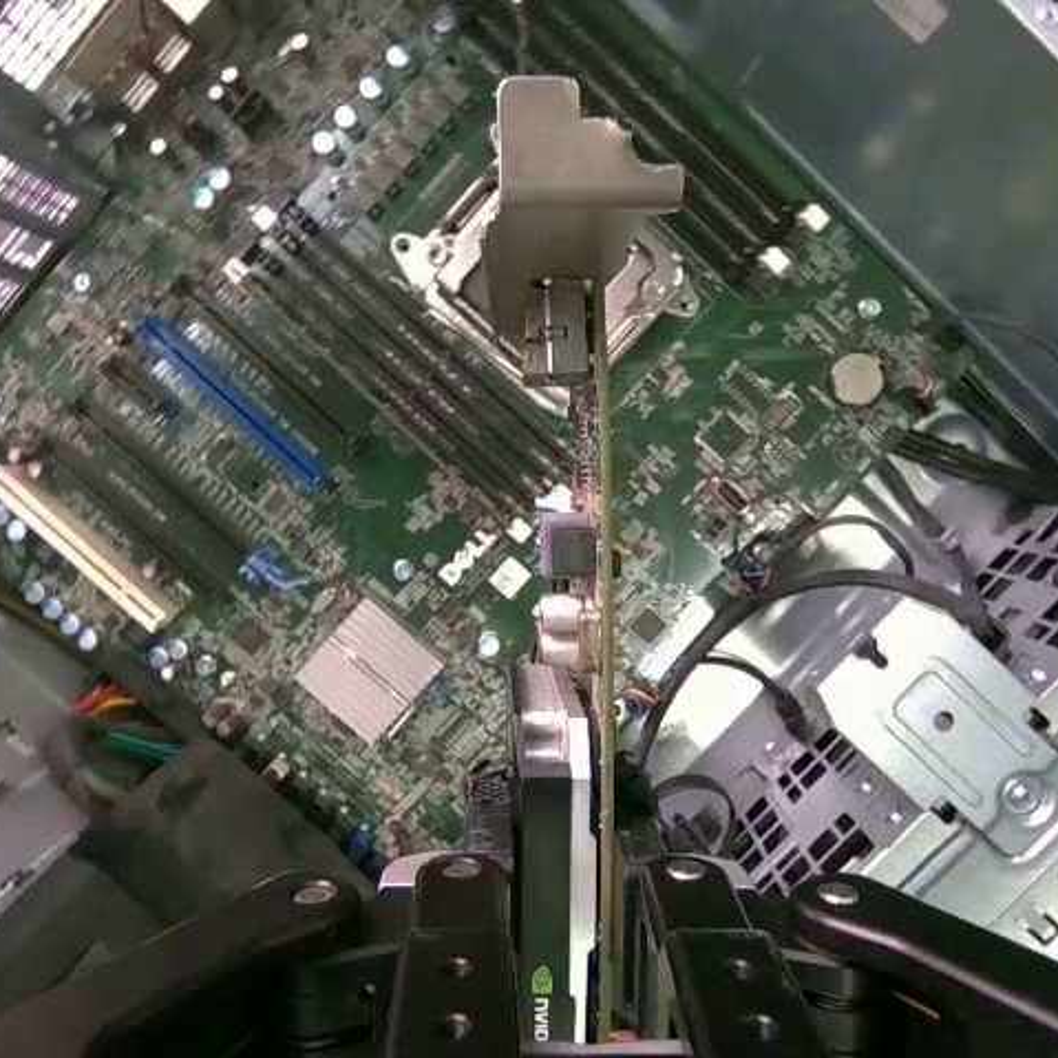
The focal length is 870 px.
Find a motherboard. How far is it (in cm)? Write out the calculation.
Position in the image: (255, 451)
Endpoints: (140, 114), (674, 648)
Span in pixels = sqrt((674 - 140)^2 + (648 - 114)^2) = 755 px
Physical span ≈ 28.6 cm
Depth = focal length * physical span / span in pixels = 870 * 28.6 / 755 = 33.0 cm
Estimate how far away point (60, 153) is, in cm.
29.8
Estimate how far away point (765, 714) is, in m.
0.36
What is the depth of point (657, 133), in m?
0.32
